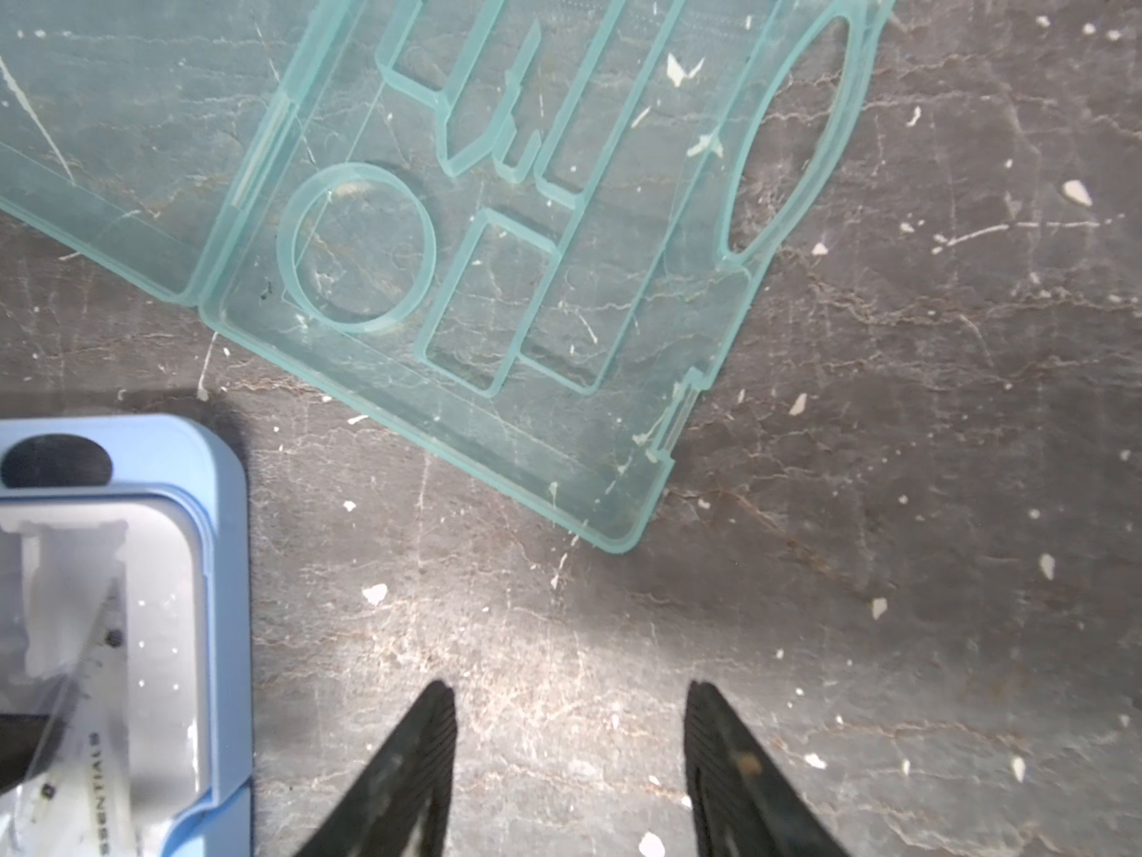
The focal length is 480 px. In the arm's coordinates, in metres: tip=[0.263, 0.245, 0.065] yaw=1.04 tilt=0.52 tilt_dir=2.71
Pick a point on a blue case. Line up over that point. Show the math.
Blue case: pixel (170, 459)
Going straight down, the gripper lands at: (589, 612)
Error right in the image ≈ -0.122 m
Error up in the image ≈ 0.043 m
Image right, in the arm's axes = (cos(yaw), sin(yaw)) = (cos(1.04), sin(1.04)) = (0.506, 0.862)
Image up, in the arm's axes = (-sin(yaw), cos(yaw)) = (-0.862, 0.506)
Move = error right · image right + error up · image up = -0.122 · (0.506, 0.862) + 0.043 · (-0.862, 0.506) = (-0.099, -0.083) m
Target = tip + move = (0.263, 0.245) + (-0.099, -0.083) = (0.164, 0.162) m
Length of the move = √((-0.099)² + (-0.083)²) = 0.129 m
Lined up already (within 0.02 m)? 0.129 ≥ 0.02, so no
